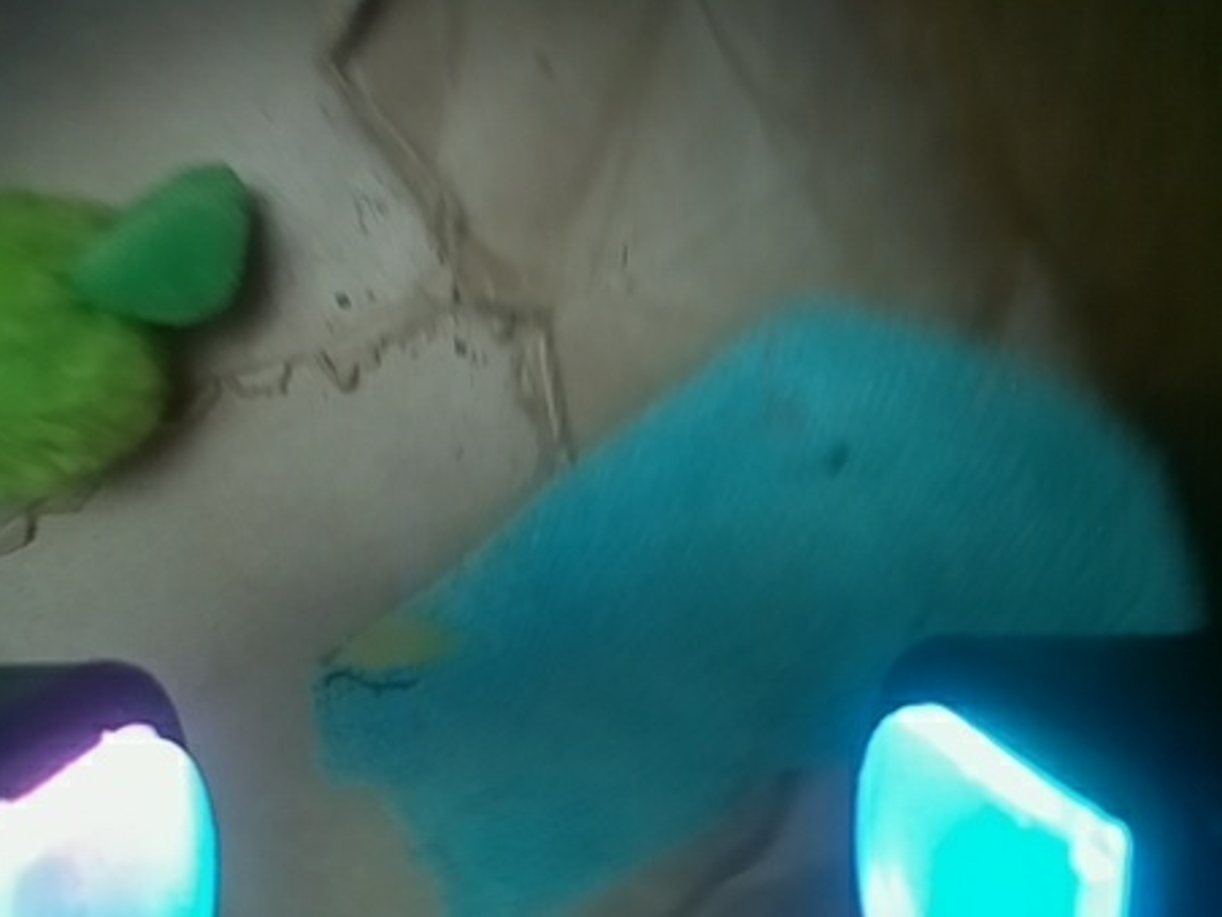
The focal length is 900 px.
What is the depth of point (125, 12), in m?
0.139
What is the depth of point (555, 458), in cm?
14.7
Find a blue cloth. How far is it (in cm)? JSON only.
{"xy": [682, 634], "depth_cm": 14.4}
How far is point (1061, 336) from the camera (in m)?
0.135
